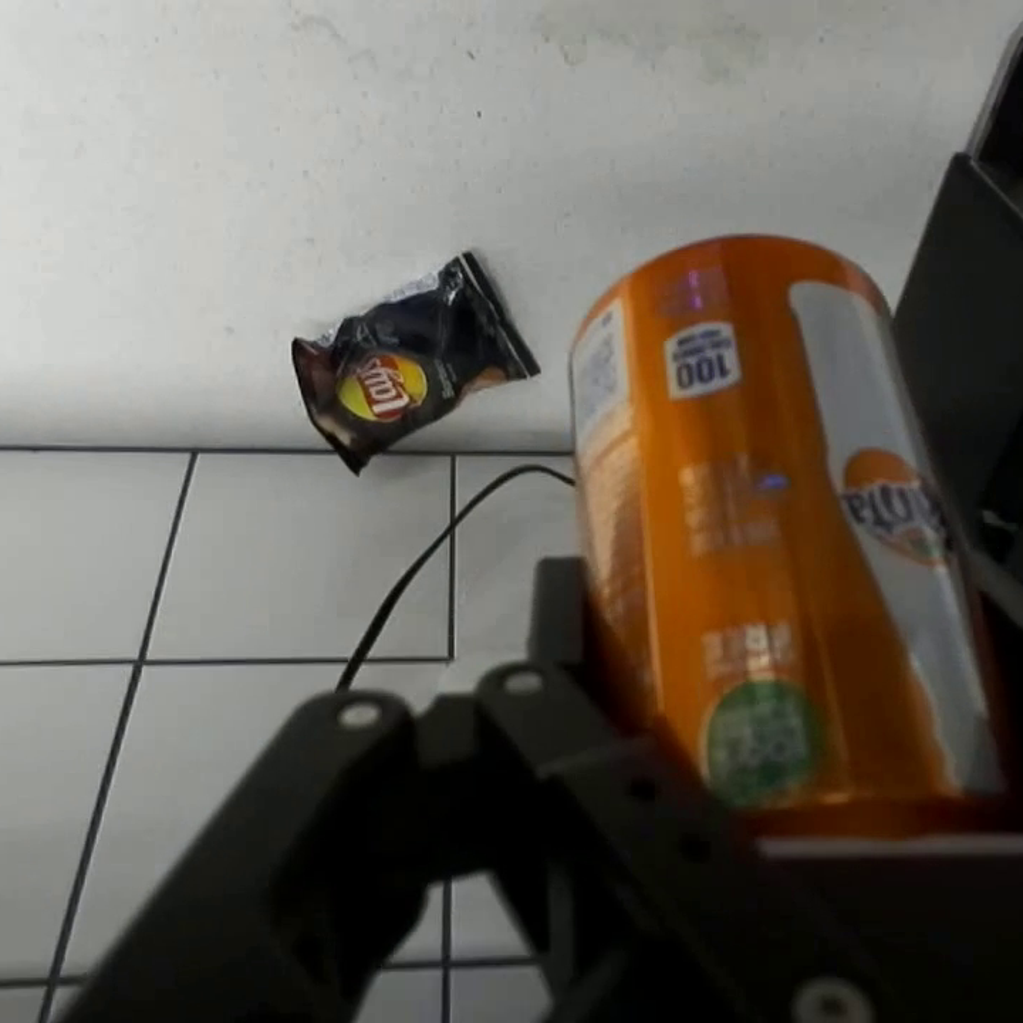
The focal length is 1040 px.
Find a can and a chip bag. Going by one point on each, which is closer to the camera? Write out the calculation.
Can: at (749, 455), depth ≈ 14.0 cm
Chip bag: at (408, 361), depth ≈ 72.3 cm
Depths: 14.0 < 72.3
Closer: can
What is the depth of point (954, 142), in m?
0.673
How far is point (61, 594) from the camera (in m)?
0.712
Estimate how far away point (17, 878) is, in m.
0.570
